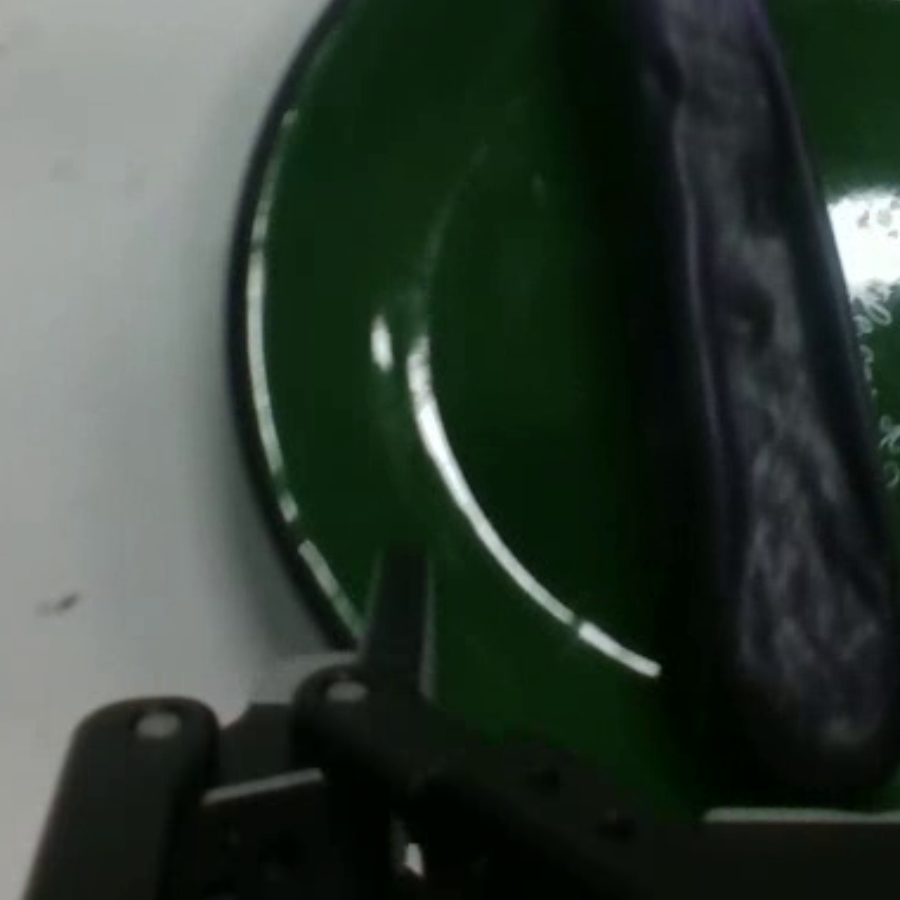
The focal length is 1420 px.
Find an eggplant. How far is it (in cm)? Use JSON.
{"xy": [799, 641], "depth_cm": 24.1}
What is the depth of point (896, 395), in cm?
28.8
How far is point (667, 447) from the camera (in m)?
0.27
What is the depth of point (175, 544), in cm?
29.3
